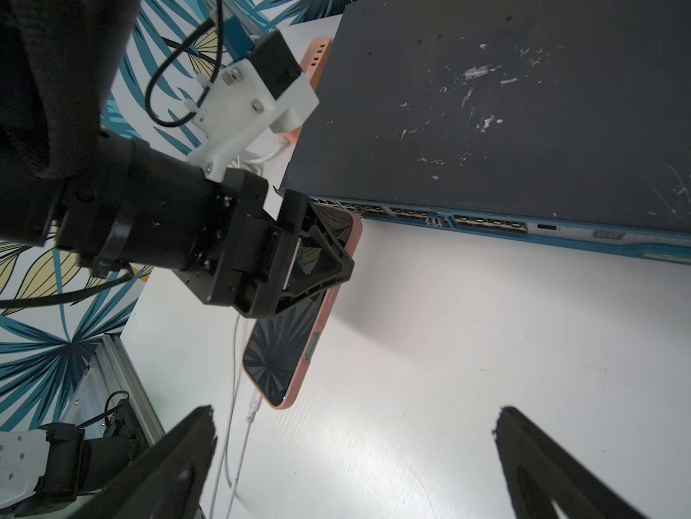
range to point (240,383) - 39 centimeters
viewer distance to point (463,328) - 26 centimeters
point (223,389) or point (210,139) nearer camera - Point (210,139)
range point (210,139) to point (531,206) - 23 centimeters
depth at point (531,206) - 21 centimeters
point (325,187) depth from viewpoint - 34 centimeters
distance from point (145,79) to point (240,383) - 59 centimeters
